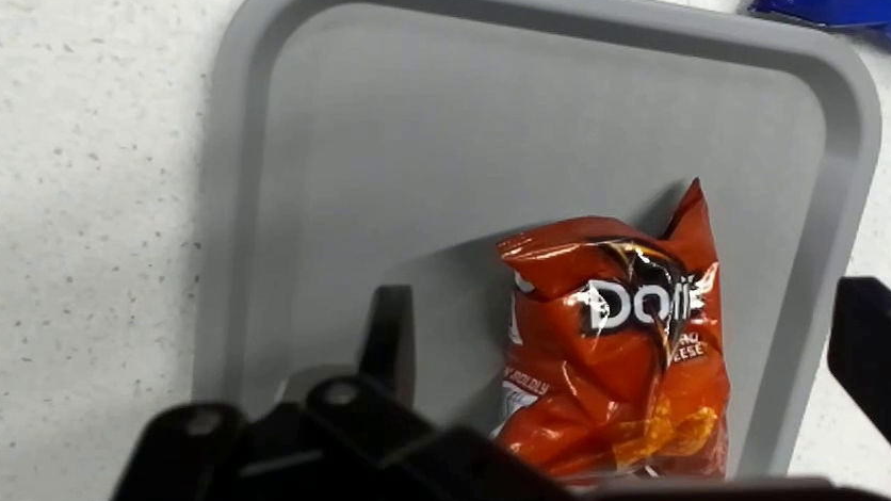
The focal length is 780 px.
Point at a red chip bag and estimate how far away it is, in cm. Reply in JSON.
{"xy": [614, 373], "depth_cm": 31.3}
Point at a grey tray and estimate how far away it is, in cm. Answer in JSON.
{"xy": [457, 103], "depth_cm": 33.0}
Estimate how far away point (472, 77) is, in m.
0.328
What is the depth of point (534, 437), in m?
0.325
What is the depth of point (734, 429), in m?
0.420
